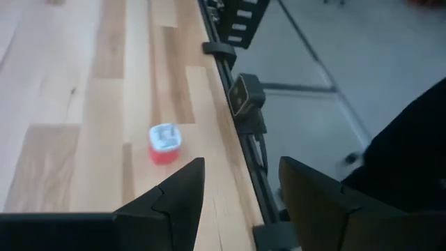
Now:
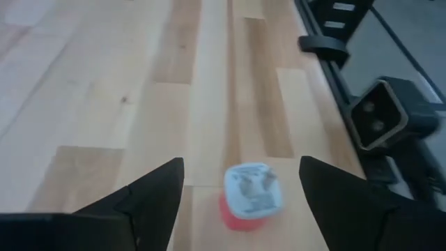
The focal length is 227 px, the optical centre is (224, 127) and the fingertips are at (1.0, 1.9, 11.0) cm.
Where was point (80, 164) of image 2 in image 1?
[48, 137]
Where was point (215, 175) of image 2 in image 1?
[144, 135]
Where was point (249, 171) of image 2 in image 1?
[163, 127]
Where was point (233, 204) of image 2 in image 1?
[155, 145]
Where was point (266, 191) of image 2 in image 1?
[173, 137]
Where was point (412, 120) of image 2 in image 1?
[250, 97]
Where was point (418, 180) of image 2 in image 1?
[258, 130]
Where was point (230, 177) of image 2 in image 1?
[152, 132]
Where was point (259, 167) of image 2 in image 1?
[169, 125]
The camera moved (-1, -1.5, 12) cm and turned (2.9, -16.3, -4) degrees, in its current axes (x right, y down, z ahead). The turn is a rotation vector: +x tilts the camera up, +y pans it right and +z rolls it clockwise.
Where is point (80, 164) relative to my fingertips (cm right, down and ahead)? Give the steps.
Match in image 1: (48, 137)
Lens distortion: small
With the camera's turn undone = (48, 137) rotated by (-2.9, 16.3, 4) degrees = (134, 138)
Parallax in x = 134 - 80 = 54 px
Pixels from centre = 134 - 224 = -90 px
Depth = (focal length × move right - pixels from centre × move ahead) / parallax = (227 × (-1) - (-90) × 12) / 54 = (-227 - (-1080)) / 54 = 853 / 54 = 15.8 cm
Right of the camera ≈ -10.2 cm
Down from the camera ≈ 2.6 cm
From the fingertips = (right, down, depth) - fingertips = (-10.2, 2.6, 15.8) - (1.0, 1.9, 11.0) = (-11.2, 0.7, 4.8) cm
Between the fingers? no
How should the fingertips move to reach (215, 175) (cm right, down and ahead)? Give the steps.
Match in image 1: (144, 135)
Lens distortion: small
With the camera's turn undone = (144, 135) rotated by (-2.9, 16.3, 4) degrees = (211, 143)
Parallax in y = 143 - 175 = -32 px
Pixels from centre = 143 - 127 = 16 px
Depth = (focal length × move down - pixels from centre × move ahead) / parallax = (227 × (-1.5) - 16 × 12) / (-32) = (-340.5 - 192) / (-32) = -532.5 / (-32) = 16.6 cm
Right of the camera = (x - centre x) × depth / focal length = (215 - 224) × 16.6 / 227 = -0.7 cm
Down from the camera = (y - centre y) × depth / focal length = (175 - 127) × 16.6 / 227 = 3.5 cm
From the fingertips = (right, down, depth) - fingertips = (-0.7, 3.5, 16.6) - (1.0, 1.9, 11.0) = (-1.7, 1.6, 5.6) cm
Between the fingers? no
